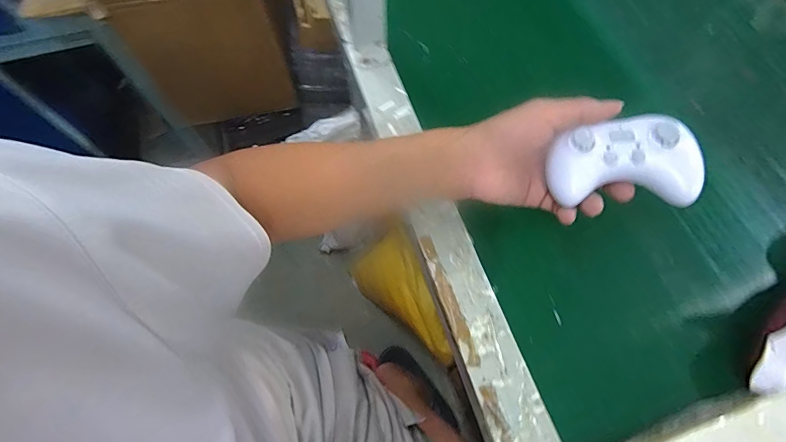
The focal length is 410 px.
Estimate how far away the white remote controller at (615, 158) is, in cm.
34.0
